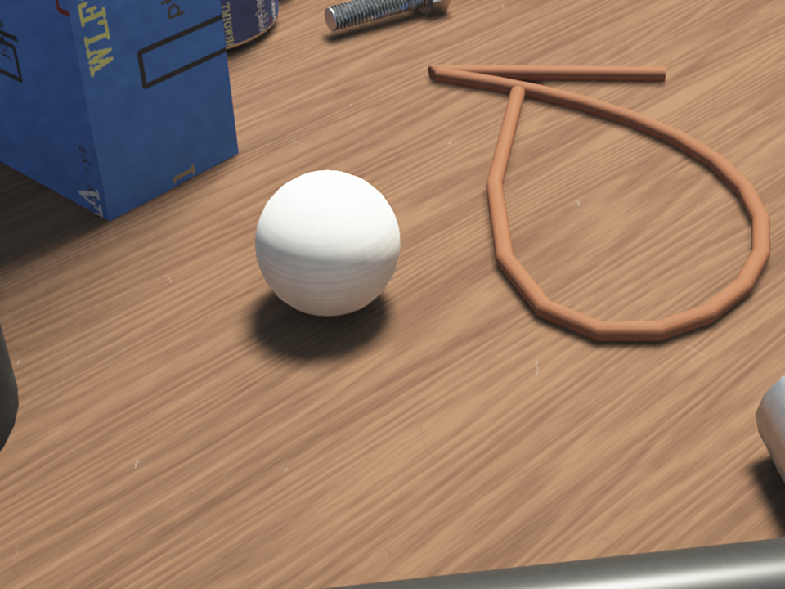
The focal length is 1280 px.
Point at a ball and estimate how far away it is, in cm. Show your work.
Location: (327, 243)
Opposite edges: (327, 171), (327, 316)
Size in the image = 316 - 171 = 145 px
Actual size: about 3.9 cm
Depth = focal length * actual size / size in the image = 1280 * 3.9 / 145 = 34.4 cm
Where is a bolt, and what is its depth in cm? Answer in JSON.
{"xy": [378, 11], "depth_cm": 50.7}
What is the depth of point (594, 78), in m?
0.466
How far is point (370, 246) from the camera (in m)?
0.336
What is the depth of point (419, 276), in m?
0.372
